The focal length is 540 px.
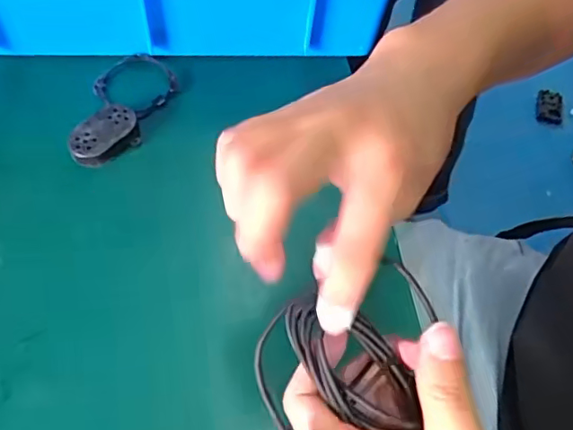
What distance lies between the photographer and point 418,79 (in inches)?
9.42

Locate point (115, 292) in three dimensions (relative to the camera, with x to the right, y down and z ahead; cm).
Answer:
(-11.2, 5.0, 35.2)

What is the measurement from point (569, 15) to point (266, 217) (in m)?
0.241

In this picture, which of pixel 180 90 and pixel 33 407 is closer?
pixel 33 407

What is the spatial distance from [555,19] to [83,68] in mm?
357

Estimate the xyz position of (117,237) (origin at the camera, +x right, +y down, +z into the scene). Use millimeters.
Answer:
(-118, 15, 371)

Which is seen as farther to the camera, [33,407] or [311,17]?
[311,17]

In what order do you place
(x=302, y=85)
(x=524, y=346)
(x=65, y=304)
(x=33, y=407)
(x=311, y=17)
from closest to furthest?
(x=33, y=407), (x=65, y=304), (x=524, y=346), (x=311, y=17), (x=302, y=85)

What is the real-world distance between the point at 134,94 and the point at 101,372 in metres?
0.218

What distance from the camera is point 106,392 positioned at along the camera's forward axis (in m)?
0.325

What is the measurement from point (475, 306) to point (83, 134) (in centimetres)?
34.2

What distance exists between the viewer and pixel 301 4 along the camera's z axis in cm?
40.4

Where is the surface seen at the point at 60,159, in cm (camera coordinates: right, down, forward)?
(-17.2, -4.3, 40.2)

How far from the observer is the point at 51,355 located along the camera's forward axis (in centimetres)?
32.4

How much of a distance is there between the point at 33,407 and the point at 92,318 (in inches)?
2.30

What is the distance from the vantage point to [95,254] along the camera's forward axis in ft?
1.184

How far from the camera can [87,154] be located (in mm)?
384

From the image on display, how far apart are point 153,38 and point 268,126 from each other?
10.24 inches

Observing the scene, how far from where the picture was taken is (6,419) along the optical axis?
0.300m

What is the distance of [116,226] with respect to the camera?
375 mm

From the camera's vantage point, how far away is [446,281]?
1.612ft

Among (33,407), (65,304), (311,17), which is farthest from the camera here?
(311,17)

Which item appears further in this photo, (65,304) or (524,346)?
(524,346)
